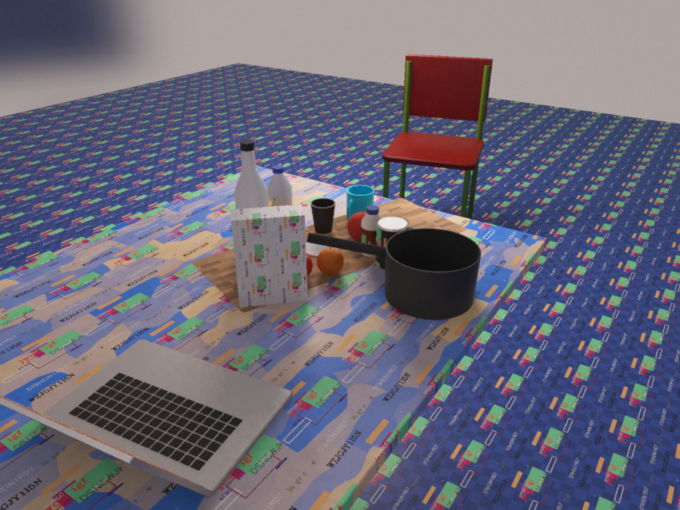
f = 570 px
> Depth estimate for the mug located at (358, 201), please.
1.55 meters.
> Give me the depth of the box located at (269, 254).
1.17 meters.
> Which of the laptop located at (167, 415) and the pot located at (427, 255) is at the front, depth-wise?
The laptop.
> Say whether the spot at (593, 393) sits closer to the lens than the spot at (246, 339) does.
No.
> I'd like the distance from the camera to the spot at (505, 397).
1.92 meters.
> Checking: how far is the spot at (216, 338) from my camera right now?
1.13 meters.
